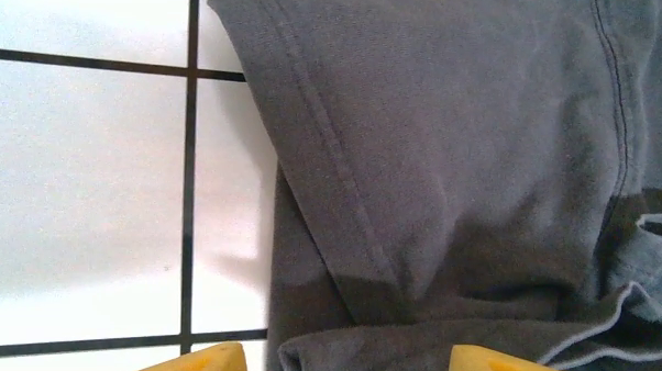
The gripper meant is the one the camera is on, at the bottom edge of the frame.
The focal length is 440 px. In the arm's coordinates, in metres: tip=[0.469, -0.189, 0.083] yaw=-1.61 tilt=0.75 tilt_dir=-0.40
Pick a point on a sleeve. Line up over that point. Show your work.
Sleeve: pixel (354, 139)
Going straight down, the gripper lands at: (303, 349)
Offset right in the image: about 0.019 m
Offset up in the image: about 0.074 m
Image right, in the arm's axes = (cos(yaw), sin(yaw)) = (cos(-1.61), sin(-1.61)) = (-0.039, -0.999)
Image up, in the arm's axes = (-sin(yaw), cos(yaw)) = (0.999, -0.039)
Move = offset right * image right + offset up * image up = 0.019 * (-0.039, -0.999) + 0.074 * (0.999, -0.039) = (0.073, -0.022) m
Goal = tip + move = (0.469, -0.189) + (0.073, -0.022) = (0.542, -0.211) m
Length of the move = sqrt(0.073^2 + (-0.022)^2) = 0.076 m
Lined up before the move (within 0.02 m)? 0.076 >= 0.02, so no
